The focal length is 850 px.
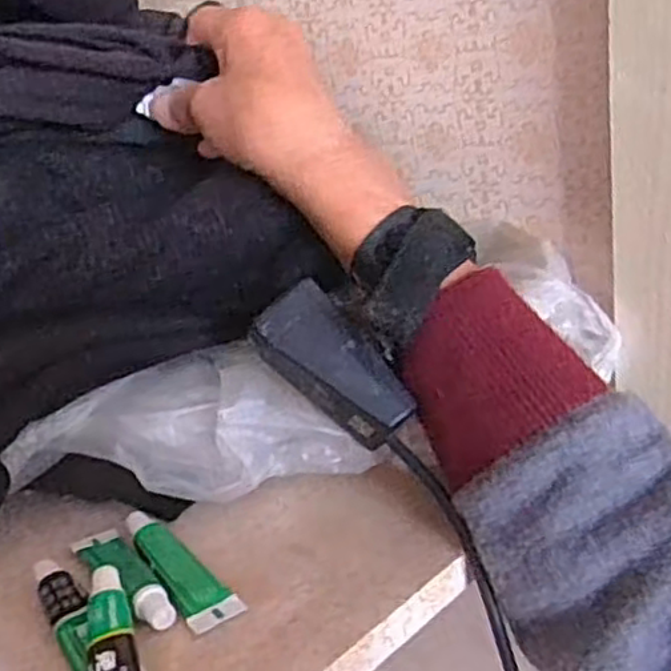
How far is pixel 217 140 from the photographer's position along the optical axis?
36.5 cm

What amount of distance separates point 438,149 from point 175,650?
26.5 cm

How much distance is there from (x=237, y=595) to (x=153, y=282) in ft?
0.422

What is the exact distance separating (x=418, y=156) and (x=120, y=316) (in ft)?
0.589

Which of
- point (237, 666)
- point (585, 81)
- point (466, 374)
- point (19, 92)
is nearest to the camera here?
point (237, 666)

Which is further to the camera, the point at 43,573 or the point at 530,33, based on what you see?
the point at 530,33

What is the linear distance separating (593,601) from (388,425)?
0.318 ft

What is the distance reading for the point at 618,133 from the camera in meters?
0.334

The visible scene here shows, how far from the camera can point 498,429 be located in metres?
0.299

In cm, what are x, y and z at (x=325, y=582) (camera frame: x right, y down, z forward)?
(-0.3, 8.9, 30.9)

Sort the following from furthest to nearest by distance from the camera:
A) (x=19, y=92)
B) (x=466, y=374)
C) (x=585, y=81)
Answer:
1. (x=19, y=92)
2. (x=585, y=81)
3. (x=466, y=374)

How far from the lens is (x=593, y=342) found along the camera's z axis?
1.176 ft

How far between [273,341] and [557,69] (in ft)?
0.567

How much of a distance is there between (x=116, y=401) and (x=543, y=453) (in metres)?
0.173

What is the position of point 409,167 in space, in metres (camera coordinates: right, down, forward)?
(0.039, -0.089, 0.444)

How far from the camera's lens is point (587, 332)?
359 millimetres

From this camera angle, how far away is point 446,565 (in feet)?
1.011

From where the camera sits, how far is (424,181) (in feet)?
1.446

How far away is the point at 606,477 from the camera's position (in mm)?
284

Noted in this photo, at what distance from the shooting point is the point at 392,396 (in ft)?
1.072

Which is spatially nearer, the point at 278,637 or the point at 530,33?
the point at 278,637

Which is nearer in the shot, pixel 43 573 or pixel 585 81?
pixel 43 573

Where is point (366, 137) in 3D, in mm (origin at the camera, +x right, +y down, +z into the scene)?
(17, -108, 460)
